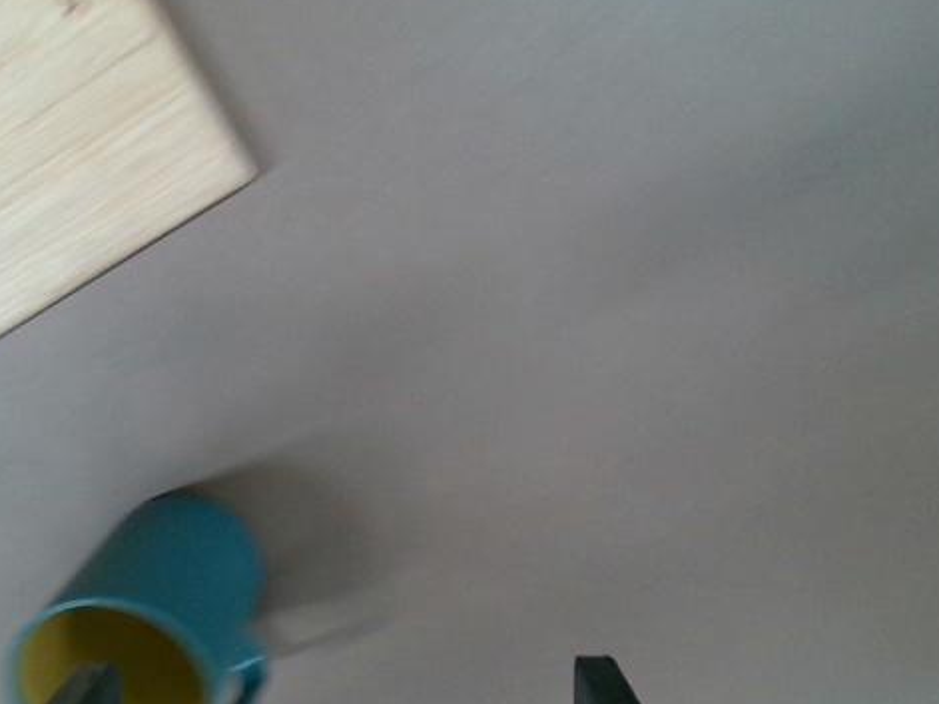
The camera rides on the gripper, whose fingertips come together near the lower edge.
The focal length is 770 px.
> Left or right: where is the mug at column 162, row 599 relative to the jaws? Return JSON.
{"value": "left"}
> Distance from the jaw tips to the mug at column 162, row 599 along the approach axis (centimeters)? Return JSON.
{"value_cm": 12.1}
